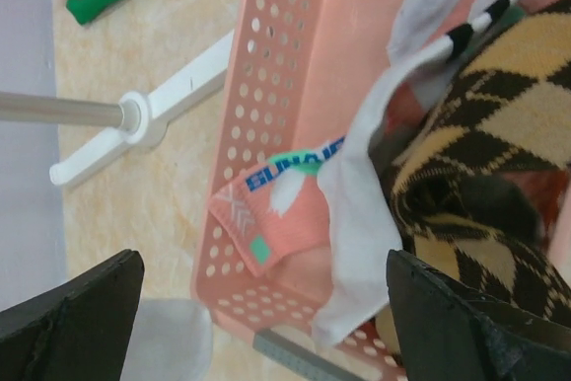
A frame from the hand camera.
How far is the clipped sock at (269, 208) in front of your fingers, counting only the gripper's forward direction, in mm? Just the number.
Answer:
126
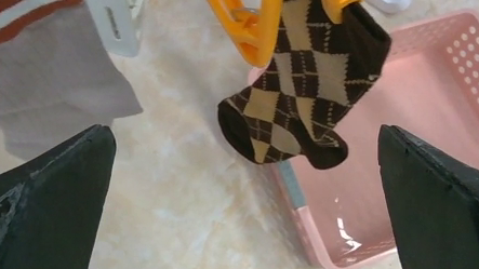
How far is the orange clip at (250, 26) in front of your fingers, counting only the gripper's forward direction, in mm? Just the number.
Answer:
63
